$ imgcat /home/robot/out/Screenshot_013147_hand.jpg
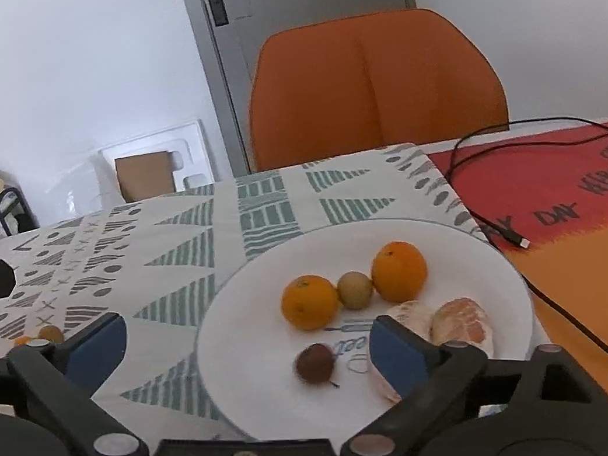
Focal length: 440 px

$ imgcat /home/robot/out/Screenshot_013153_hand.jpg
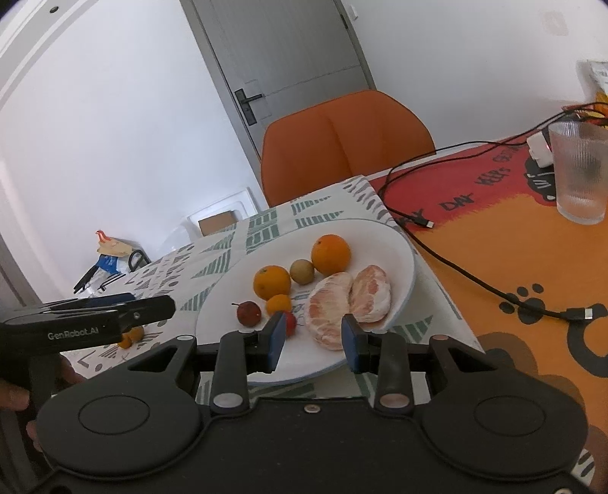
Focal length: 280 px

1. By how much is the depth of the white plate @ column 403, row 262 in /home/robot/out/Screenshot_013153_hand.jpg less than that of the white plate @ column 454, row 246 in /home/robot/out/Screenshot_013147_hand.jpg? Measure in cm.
6.2 cm.
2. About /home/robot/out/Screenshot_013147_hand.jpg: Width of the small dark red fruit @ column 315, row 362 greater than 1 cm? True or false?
True.
